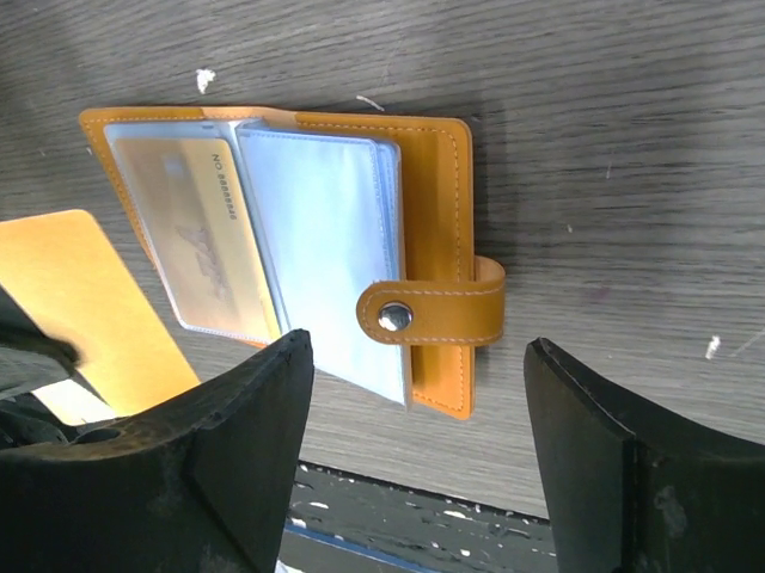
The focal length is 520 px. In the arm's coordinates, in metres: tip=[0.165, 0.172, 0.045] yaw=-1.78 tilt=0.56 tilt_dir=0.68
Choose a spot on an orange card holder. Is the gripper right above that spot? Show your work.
Orange card holder: at (448, 291)
Going straight down, the gripper lands at: (417, 346)
Error right in the picture ≈ 0.007 m
Error up in the picture ≈ 0.017 m
Picture right, in the arm's axes = (cos(yaw), sin(yaw)) = (cos(-1.78), sin(-1.78)) = (-0.208, -0.978)
Picture up, in the arm's axes = (-sin(yaw), cos(yaw)) = (0.978, -0.208)
Move = error right × picture right + error up × picture up = 0.007 × (-0.208, -0.978) + 0.017 × (0.978, -0.208) = (0.015, -0.010) m
New position = tip + move = (0.165, 0.172) + (0.015, -0.010) = (0.180, 0.162) m
Length of the move = √(0.015² + (-0.010)²) = 0.018 m
Lined up (within 0.02 m)? 0.018 < 0.02, so yes
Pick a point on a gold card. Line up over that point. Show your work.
Gold card: at (181, 173)
Going straight down, the gripper lands at: (417, 346)
Error right in the picture ≈ -0.109 m
Error up in the picture ≈ 0.029 m
Picture right, in the arm's axes = (cos(yaw), sin(yaw)) = (cos(-1.78), sin(-1.78)) = (-0.208, -0.978)
Picture up, in the arm's axes = (-sin(yaw), cos(yaw)) = (0.978, -0.208)
Move = error right × picture right + error up × picture up = -0.109 × (-0.208, -0.978) + 0.029 × (0.978, -0.208) = (0.051, 0.101) m
New position = tip + move = (0.165, 0.172) + (0.051, 0.101) = (0.216, 0.273) m
Length of the move = √(0.051² + 0.101²) = 0.113 m
Already lined up (within 0.02 m)? 0.113 ≥ 0.02, so no
